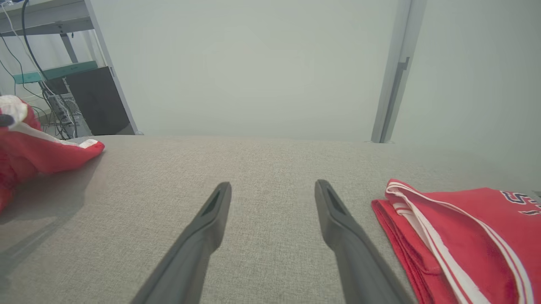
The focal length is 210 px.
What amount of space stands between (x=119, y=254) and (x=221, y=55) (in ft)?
2.153

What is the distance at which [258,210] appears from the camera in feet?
0.845

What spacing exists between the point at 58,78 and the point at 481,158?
6.169 ft

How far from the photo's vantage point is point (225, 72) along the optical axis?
2.310 ft

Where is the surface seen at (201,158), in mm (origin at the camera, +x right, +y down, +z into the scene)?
(-126, -20, 378)

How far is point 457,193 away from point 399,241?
0.108m

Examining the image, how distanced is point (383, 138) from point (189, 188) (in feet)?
2.205

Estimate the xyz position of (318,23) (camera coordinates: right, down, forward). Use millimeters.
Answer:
(136, -418, 580)

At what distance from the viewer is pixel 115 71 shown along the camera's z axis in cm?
78.0

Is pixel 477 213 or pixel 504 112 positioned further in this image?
pixel 504 112

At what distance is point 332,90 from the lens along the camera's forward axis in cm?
66.9

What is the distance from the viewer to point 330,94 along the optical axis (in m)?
0.675

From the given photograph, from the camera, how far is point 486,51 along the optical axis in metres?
0.531

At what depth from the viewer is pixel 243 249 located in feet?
0.702

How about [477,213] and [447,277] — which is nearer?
[447,277]

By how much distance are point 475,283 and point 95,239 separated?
0.377 metres

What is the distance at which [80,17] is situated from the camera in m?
0.756

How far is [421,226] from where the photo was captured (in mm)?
199

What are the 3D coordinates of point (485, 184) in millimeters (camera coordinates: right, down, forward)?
(321, 21, 298)

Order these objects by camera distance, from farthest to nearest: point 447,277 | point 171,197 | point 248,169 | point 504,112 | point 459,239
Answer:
point 504,112, point 248,169, point 171,197, point 459,239, point 447,277

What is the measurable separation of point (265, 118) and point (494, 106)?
28.15 inches

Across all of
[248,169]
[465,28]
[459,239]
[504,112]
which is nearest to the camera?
[459,239]

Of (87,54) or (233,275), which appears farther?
(87,54)
